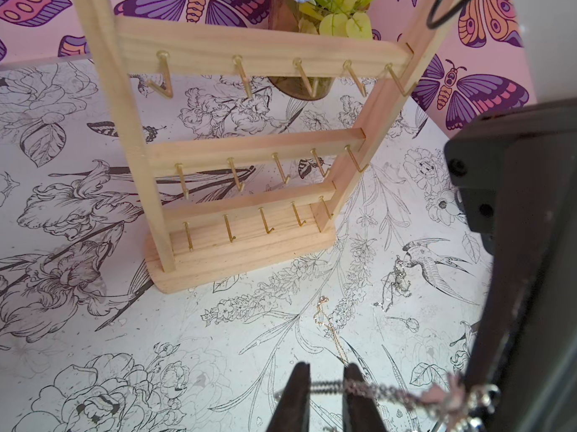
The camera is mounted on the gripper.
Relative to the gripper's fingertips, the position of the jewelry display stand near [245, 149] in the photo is higher.
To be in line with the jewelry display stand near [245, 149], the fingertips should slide 7.2 cm to the left.
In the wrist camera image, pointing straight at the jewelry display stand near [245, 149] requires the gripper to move up.
